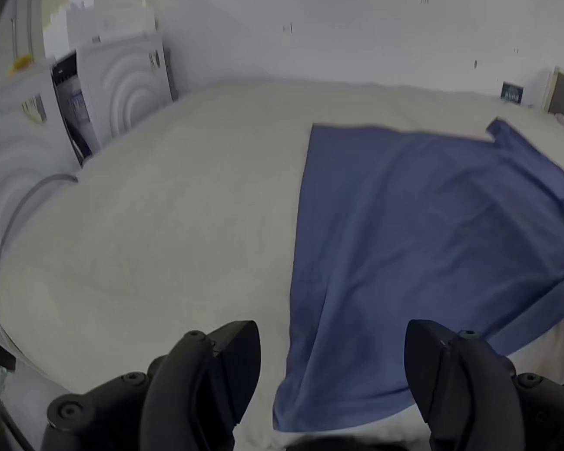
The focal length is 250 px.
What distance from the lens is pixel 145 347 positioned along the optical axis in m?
0.20

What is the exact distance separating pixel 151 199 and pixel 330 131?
14.04 inches

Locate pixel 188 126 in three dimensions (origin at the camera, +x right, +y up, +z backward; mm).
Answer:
(-251, 250, -588)

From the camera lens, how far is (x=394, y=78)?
0.99 meters

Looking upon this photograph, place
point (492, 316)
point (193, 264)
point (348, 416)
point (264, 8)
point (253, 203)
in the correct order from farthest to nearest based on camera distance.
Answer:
point (264, 8)
point (253, 203)
point (193, 264)
point (492, 316)
point (348, 416)

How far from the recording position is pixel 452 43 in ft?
2.57

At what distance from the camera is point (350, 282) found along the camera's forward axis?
228 millimetres

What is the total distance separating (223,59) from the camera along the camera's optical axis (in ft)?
3.44

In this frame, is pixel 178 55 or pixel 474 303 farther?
pixel 178 55

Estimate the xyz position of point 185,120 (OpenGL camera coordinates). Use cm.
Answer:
(-28.3, 28.7, -63.0)

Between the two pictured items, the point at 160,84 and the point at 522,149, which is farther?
the point at 160,84

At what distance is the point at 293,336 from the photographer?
20.0cm

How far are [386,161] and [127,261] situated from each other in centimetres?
40.5

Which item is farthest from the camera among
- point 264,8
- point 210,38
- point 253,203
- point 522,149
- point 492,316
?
point 210,38

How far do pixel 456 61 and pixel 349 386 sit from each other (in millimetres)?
1435

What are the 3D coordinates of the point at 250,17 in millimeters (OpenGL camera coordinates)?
(-204, 967, -890)

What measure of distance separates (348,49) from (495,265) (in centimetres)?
114.7

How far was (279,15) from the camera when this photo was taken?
2.863ft

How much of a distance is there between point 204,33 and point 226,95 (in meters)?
0.54

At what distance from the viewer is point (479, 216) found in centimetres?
25.9

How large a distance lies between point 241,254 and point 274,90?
740 millimetres

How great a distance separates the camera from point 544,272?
0.17m

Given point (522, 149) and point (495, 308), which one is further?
point (522, 149)
